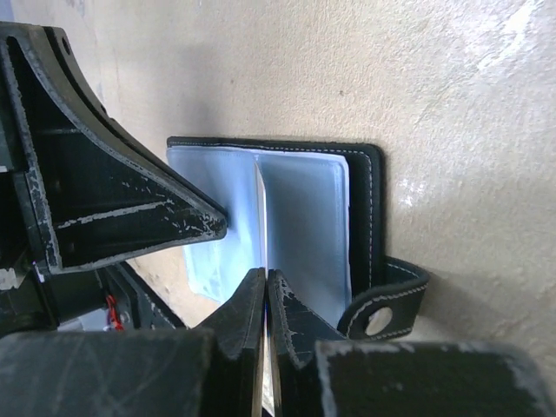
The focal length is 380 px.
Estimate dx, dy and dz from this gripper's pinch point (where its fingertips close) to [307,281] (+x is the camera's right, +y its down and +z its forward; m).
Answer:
(0.017, 0.003, 0.016)

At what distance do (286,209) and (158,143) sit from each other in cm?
14.4

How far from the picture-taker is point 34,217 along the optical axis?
0.153 m

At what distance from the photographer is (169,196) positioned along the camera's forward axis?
0.181m

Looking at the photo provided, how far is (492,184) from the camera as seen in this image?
0.348 ft

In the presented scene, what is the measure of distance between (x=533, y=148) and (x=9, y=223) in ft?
0.605

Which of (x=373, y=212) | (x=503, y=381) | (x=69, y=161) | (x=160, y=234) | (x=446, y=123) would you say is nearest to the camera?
(x=503, y=381)

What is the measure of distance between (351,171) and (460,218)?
1.53 inches

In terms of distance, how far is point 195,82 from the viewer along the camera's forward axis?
8.27 inches

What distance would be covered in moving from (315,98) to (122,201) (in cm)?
9.9

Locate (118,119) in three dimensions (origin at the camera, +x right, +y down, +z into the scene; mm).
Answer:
(-135, -75, 317)

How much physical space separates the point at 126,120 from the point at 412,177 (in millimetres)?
252

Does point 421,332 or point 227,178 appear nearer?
point 421,332

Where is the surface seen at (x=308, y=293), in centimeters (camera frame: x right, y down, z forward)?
(1.3, 3.7, 16.5)

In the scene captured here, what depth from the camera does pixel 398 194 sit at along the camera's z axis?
0.130m

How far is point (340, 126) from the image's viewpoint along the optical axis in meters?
0.141

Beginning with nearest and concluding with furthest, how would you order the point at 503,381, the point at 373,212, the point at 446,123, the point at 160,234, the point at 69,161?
the point at 503,381 → the point at 446,123 → the point at 373,212 → the point at 69,161 → the point at 160,234

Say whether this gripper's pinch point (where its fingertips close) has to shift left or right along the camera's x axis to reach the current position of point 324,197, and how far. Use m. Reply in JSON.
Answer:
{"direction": "right", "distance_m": 0.022}

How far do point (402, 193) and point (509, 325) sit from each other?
51 mm

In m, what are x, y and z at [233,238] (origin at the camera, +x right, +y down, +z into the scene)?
(-0.024, 0.016, 0.204)

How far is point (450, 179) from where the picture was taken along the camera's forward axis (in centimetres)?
11.5

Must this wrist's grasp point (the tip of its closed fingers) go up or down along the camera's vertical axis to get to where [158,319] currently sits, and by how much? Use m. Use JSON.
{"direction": "down", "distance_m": 0.080}

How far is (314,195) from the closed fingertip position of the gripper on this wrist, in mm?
38

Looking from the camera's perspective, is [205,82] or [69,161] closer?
[69,161]

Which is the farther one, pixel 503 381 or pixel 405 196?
pixel 405 196

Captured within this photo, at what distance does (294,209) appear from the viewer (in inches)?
6.28

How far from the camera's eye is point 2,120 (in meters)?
0.130
